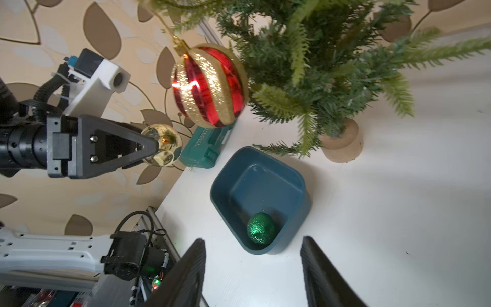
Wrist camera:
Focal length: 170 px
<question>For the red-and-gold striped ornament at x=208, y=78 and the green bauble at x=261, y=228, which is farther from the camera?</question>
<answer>The green bauble</answer>
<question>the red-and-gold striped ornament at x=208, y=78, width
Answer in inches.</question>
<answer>2.8 inches</answer>
